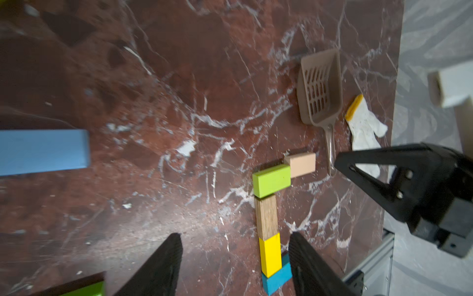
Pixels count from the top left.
In the wrist camera image, what side-to-side and up-down translation aligns the tool tip with the brown slotted scoop? Tell me briefly. Answer: It needs 5.6 in right and 2.2 in up.
In the wrist camera image, what side-to-side and up-down translation aligns the tool tip with the yellow block at (270, 246)? Tell me briefly. Answer: It needs 2.0 in right and 5.8 in down.
Along the approach direction, how far is the yellow block at (270, 246) past the fingertips? Tell me briefly. Answer: The yellow block at (270, 246): 3.8 in.
Forward gap along the gripper's axis between gripper tips and the brown slotted scoop? Tell me briefly. Answer: About 9.3 in, forward only.
